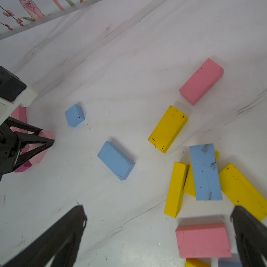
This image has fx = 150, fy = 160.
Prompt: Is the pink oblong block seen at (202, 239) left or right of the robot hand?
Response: Right

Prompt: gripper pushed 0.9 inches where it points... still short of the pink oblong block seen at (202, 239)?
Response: Yes

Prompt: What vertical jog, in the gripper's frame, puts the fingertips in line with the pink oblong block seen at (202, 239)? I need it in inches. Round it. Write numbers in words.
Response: Down by four inches

